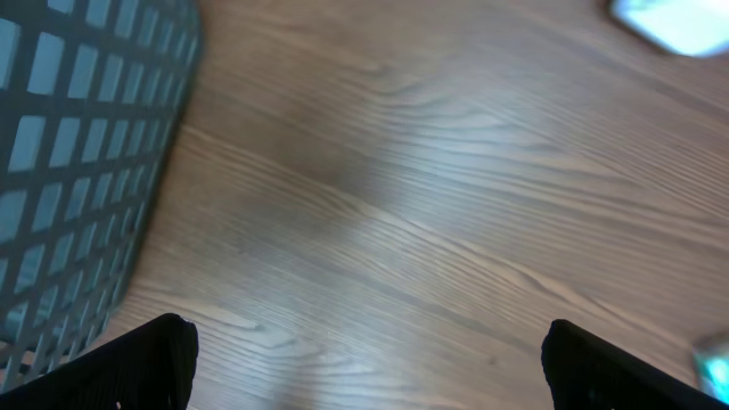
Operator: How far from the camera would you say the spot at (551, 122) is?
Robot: 34.8 cm
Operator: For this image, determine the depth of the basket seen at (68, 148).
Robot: 19.0 cm
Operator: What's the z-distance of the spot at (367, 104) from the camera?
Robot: 34.3 cm
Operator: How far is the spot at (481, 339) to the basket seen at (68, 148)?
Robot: 37.8 cm
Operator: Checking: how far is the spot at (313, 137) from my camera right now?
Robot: 34.7 cm
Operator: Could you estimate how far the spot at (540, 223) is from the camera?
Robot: 36.5 cm
